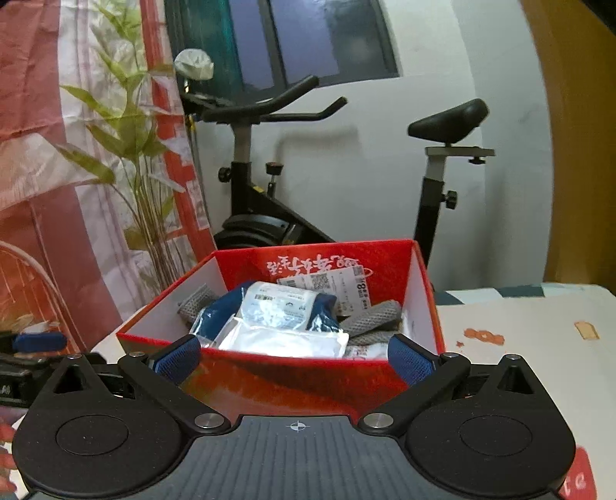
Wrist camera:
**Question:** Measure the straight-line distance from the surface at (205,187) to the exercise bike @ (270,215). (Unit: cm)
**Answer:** Somewhere around 49.1 centimeters.

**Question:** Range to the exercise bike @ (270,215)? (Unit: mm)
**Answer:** About 910 millimeters.

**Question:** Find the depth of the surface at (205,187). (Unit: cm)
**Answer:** About 122.1 centimeters.

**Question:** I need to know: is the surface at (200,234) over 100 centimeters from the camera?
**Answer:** no

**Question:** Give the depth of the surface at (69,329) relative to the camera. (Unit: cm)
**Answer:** It's about 41.3 centimeters away.

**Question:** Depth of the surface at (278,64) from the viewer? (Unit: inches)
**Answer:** Depth: 41.0 inches.

